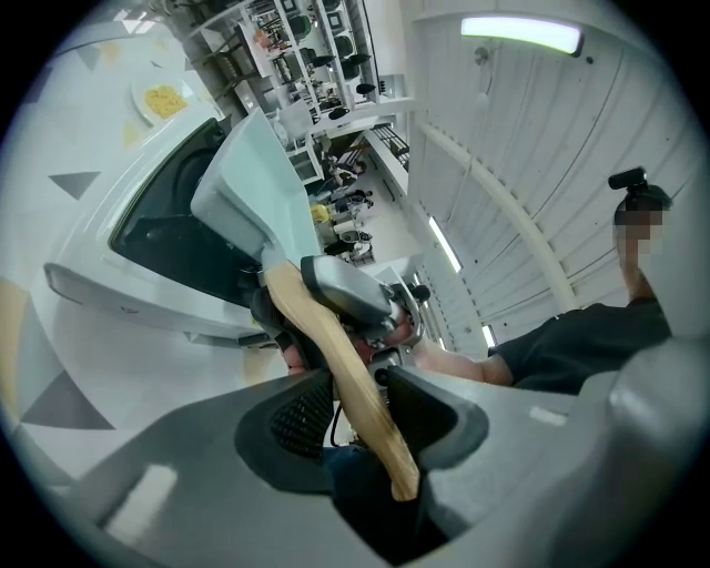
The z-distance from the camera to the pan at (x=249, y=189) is 16cm.
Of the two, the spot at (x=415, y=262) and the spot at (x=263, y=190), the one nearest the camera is the spot at (x=263, y=190).
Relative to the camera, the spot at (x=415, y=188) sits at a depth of 368cm.
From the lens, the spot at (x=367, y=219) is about 493cm away.
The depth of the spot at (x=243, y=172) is 15cm.
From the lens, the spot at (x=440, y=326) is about 462cm away.
